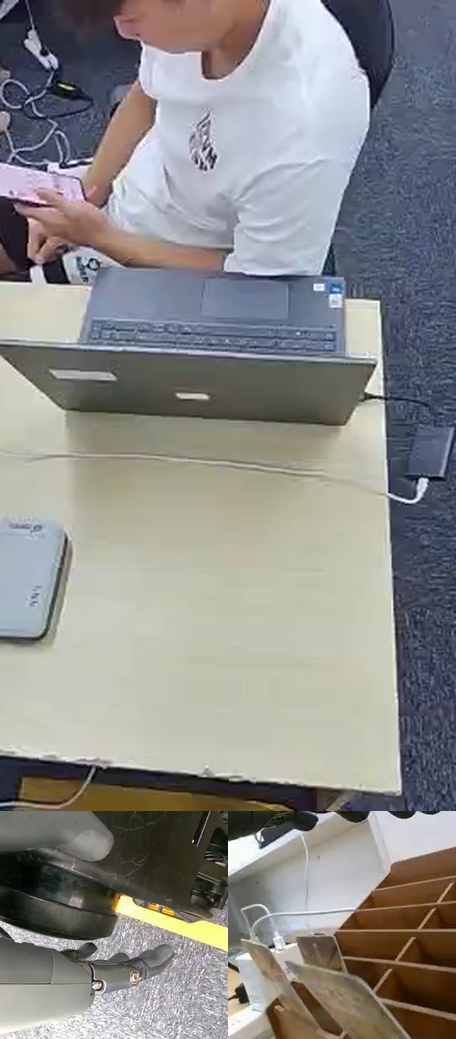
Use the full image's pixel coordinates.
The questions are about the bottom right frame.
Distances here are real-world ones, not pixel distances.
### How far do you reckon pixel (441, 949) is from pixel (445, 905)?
30 mm

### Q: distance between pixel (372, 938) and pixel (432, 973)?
82 mm

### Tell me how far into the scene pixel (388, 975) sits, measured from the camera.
191 mm

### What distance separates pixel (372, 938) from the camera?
242 mm

